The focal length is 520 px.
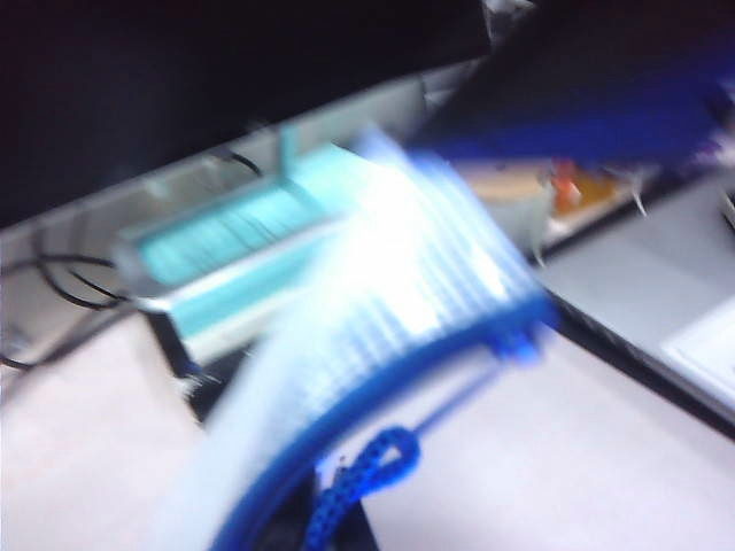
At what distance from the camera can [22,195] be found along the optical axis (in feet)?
1.184

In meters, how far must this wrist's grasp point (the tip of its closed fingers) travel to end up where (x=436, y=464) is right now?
0.289

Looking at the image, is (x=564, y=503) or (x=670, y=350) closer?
(x=564, y=503)

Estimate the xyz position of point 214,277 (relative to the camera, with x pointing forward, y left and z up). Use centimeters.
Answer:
(41.9, 13.1, 0.0)

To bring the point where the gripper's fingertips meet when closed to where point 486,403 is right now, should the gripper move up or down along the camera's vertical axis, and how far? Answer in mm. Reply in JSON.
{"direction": "down", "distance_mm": 59}

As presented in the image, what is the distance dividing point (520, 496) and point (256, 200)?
0.364 metres

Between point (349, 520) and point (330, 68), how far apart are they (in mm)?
435

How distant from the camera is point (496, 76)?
0.348 ft

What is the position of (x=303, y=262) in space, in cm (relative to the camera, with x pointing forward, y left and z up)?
(44.6, 6.3, 1.3)

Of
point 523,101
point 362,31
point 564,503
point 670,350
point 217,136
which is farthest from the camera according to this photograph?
point 362,31

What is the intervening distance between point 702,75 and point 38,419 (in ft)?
1.788

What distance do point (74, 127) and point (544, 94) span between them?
362 mm

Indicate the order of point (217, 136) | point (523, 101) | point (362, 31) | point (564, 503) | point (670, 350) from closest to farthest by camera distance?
point (523, 101) → point (564, 503) → point (670, 350) → point (217, 136) → point (362, 31)

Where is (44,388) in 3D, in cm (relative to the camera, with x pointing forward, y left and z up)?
(50.3, 32.0, -10.7)

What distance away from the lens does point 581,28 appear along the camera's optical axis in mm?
104

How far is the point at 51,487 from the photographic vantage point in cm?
40.5

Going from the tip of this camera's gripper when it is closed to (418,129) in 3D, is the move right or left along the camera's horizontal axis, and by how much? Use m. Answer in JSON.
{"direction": "right", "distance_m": 0.018}

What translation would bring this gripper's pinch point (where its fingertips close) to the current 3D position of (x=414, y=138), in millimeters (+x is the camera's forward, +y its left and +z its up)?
(18, -17, 68)

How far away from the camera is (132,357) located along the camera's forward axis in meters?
0.521

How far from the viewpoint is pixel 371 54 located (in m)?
0.473

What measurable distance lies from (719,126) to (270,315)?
36.5 cm

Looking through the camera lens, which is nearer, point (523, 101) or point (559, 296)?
point (523, 101)

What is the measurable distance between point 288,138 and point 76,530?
1.214ft

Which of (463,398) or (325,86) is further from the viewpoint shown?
(325,86)

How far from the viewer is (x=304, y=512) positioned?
8.3cm

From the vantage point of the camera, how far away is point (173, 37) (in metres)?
0.377

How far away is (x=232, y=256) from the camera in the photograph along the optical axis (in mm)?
448
